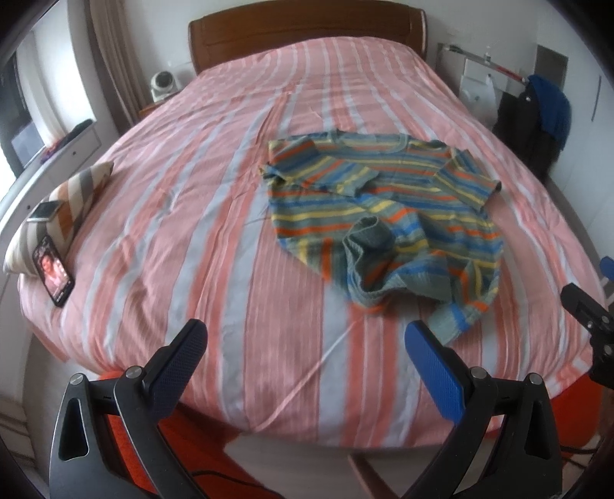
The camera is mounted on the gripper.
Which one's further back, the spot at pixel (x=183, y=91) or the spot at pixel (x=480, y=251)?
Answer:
the spot at pixel (x=183, y=91)
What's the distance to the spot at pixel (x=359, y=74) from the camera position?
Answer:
922 millimetres
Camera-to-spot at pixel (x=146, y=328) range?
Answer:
235 millimetres
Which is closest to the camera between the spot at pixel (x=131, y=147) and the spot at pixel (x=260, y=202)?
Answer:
the spot at pixel (x=260, y=202)
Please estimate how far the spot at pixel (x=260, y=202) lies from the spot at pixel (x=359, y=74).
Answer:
1076 millimetres
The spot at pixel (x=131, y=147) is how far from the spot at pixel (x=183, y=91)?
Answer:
764 millimetres
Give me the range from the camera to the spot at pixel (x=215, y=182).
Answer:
388 millimetres
